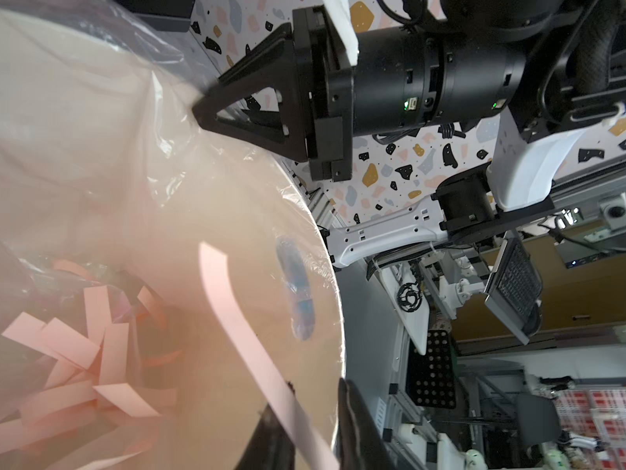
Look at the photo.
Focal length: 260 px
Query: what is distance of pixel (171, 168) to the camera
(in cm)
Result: 19.2 centimeters
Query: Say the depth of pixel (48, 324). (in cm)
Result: 24.0 centimeters
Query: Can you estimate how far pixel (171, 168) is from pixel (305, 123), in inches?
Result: 4.0 inches
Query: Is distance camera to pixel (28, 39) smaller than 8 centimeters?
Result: nope
